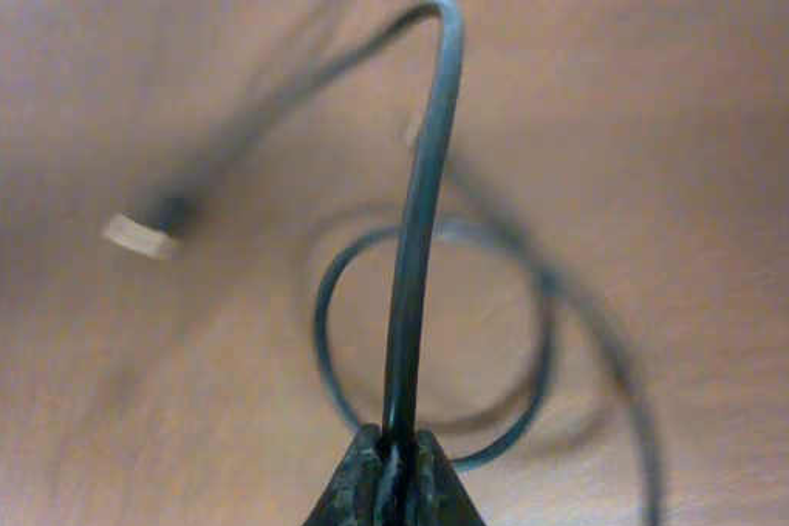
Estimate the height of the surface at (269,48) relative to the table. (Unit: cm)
0.0

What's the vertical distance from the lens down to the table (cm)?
20.7

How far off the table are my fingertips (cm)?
10.8

